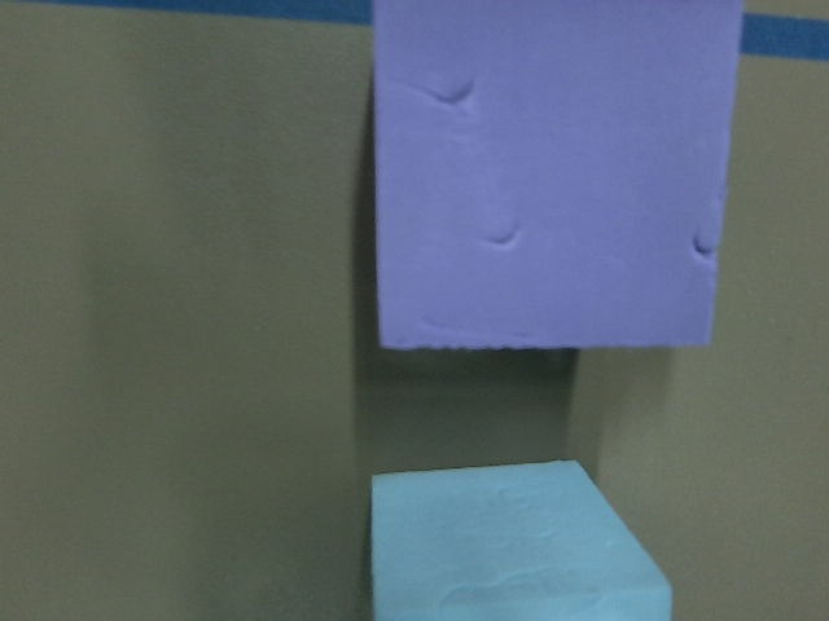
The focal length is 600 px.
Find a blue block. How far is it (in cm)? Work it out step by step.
Position in the image: (505, 542)
Endpoints: (373, 541), (636, 541)
Size in pixels = 636 - 373 = 263 px
Real size ≈ 5.8 cm
Depth = focal length × real size / size in pixels = 600 × 5.8 / 263 = 13.2 cm
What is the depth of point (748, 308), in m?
0.179
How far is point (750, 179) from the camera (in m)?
0.170
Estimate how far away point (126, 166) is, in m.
0.155
